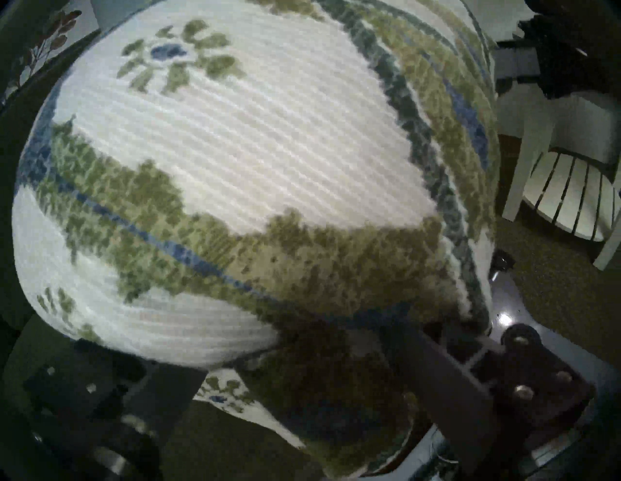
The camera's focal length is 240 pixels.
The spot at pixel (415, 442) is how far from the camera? 43.1 centimetres
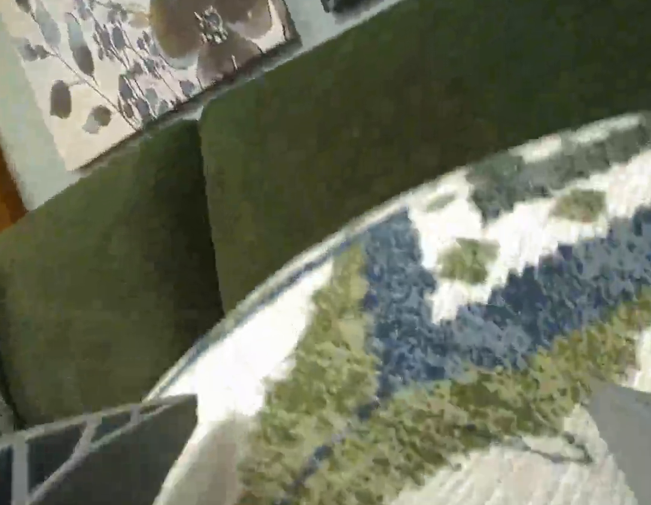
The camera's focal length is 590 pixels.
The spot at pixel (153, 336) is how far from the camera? 87.4 centimetres
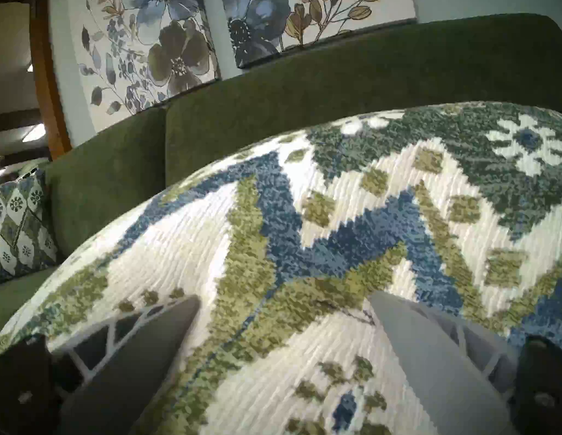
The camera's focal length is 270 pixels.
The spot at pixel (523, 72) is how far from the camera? 36.8 centimetres
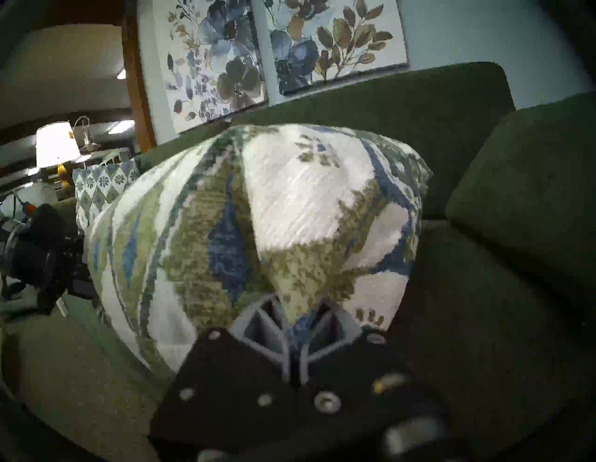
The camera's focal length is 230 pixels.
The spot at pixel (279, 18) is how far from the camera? 95.0 centimetres
